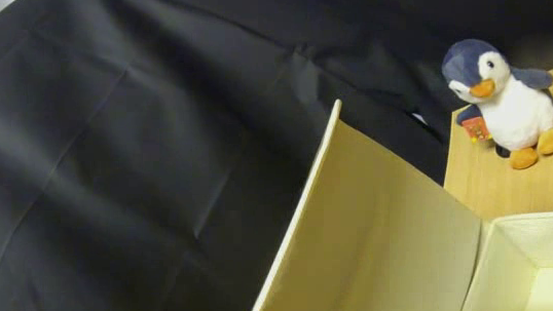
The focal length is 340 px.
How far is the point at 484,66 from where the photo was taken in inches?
14.78

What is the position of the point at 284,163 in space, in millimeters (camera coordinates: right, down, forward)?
(19, 22, 829)

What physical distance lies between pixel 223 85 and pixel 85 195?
1.545 ft

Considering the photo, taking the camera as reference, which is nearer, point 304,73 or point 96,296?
point 96,296

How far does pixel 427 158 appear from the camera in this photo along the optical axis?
90.1 centimetres

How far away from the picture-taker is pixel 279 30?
33.70 inches

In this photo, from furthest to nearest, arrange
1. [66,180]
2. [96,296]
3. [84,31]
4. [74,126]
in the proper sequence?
[84,31]
[74,126]
[66,180]
[96,296]

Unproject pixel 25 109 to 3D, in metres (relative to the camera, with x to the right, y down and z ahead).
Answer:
(-0.596, -0.154, 0.647)

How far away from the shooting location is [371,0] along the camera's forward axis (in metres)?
0.65

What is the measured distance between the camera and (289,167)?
829 mm

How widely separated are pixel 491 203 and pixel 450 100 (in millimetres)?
456

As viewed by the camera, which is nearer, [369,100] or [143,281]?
[143,281]

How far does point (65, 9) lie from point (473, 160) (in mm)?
1203

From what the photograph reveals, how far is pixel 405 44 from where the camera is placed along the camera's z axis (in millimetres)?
745

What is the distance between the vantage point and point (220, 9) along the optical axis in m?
0.88

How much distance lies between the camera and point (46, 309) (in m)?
0.47

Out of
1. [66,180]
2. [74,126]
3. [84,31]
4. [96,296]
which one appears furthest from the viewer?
[84,31]

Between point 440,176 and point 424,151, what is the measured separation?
10.0cm

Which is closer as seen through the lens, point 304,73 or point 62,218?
point 62,218

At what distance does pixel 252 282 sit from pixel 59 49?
0.87m

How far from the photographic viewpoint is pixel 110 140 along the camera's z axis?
0.69 meters

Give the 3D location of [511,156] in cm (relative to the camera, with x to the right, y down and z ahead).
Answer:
(37.7, -1.4, 44.5)

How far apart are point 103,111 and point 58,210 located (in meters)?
0.29
